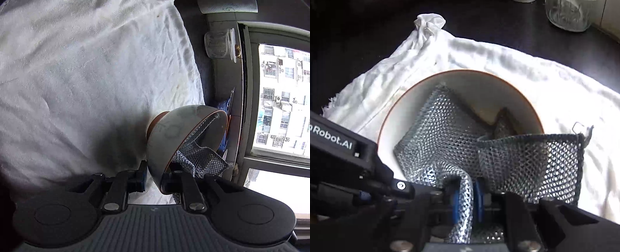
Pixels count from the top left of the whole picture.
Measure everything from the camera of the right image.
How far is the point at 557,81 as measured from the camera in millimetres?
254

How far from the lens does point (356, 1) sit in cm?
35.4

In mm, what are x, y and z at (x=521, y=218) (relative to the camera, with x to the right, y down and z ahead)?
(20, 33, 72)

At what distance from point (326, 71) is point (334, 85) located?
6.6cm

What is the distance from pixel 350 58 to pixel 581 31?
1.379 ft

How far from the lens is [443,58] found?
1.002 feet

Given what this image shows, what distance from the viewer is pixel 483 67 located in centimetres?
28.4

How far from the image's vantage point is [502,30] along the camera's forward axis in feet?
1.122

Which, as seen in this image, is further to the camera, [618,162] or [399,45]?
[399,45]

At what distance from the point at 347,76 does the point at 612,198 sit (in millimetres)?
395

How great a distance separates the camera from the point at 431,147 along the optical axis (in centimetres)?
14.0

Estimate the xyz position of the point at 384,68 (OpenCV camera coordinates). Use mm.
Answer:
(-117, -83, 297)

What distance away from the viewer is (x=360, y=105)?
25.9 centimetres

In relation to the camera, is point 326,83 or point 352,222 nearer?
point 352,222

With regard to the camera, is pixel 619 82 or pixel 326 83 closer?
pixel 619 82

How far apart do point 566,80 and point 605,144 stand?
0.321 feet

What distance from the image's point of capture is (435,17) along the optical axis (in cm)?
37.4
